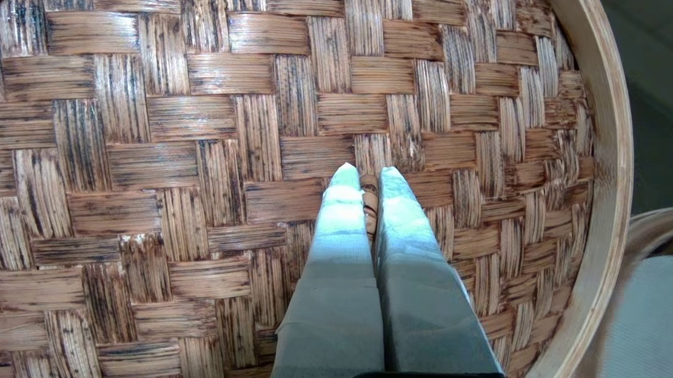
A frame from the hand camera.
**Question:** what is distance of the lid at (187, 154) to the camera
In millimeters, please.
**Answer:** 129 millimeters

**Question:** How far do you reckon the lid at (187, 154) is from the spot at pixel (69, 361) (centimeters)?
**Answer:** 7.7 centimeters

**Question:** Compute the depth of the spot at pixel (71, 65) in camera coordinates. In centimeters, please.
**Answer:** 12.2 centimeters

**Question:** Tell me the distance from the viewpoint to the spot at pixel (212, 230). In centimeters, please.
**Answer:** 13.3 centimeters

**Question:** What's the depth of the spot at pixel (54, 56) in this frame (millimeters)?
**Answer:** 121 millimeters

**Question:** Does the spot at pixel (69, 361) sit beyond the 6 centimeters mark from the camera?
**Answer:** yep

